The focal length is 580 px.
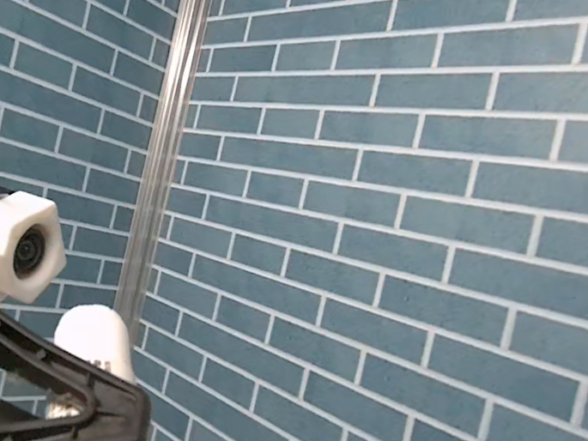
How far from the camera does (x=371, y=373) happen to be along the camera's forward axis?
2.190ft

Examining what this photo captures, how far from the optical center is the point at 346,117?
73.4 cm

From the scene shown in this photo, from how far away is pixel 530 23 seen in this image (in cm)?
63.7

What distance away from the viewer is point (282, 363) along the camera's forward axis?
729 mm

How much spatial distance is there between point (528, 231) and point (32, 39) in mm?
585

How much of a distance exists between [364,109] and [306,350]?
0.271 metres

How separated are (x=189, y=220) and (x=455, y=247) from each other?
0.369m

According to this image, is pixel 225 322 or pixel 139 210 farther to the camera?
pixel 139 210

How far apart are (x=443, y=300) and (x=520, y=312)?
0.218 ft

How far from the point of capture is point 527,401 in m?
0.588

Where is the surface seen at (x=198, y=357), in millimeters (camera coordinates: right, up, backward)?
(-135, -179, -803)

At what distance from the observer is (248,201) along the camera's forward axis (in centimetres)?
79.5

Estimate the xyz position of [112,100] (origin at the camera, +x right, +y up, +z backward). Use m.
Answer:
(-0.263, 0.163, -0.809)

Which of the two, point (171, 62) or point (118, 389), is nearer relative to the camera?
point (118, 389)

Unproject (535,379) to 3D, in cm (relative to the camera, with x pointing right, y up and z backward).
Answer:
(19.6, -12.9, -58.7)

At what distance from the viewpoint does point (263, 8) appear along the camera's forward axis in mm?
834

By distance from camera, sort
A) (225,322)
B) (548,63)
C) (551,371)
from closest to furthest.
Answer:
(551,371) < (548,63) < (225,322)

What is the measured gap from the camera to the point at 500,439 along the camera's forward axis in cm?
59.4

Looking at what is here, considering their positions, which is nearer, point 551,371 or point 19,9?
point 551,371

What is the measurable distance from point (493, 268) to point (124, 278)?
0.502 metres

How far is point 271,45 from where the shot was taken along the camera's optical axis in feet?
2.677

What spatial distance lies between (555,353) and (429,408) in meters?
0.122

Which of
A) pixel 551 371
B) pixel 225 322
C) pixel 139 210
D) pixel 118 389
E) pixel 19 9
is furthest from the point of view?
pixel 139 210
